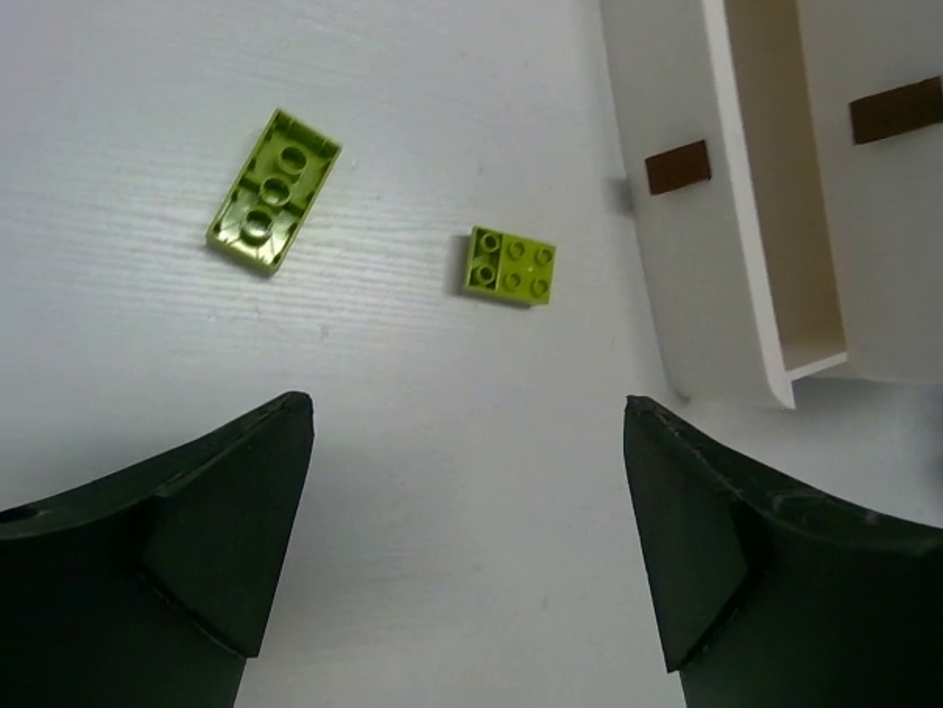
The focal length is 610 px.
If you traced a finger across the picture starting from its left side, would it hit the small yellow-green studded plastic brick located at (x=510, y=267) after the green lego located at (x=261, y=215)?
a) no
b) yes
b
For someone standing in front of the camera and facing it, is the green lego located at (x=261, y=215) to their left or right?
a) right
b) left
a
